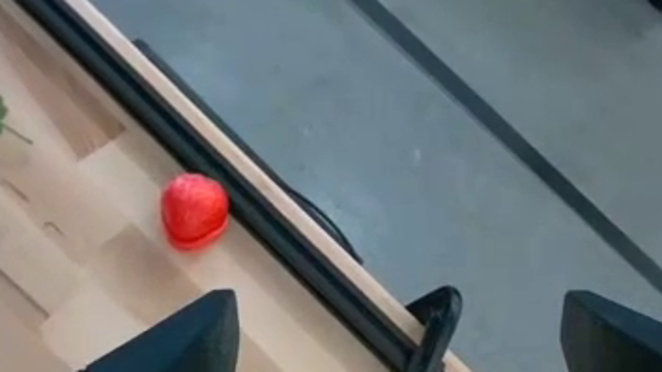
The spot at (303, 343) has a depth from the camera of 1.3 ft.
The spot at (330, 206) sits 4.7 ft from the camera.
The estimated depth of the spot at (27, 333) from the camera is 1.2 ft.
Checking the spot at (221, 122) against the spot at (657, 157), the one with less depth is the spot at (221, 122).
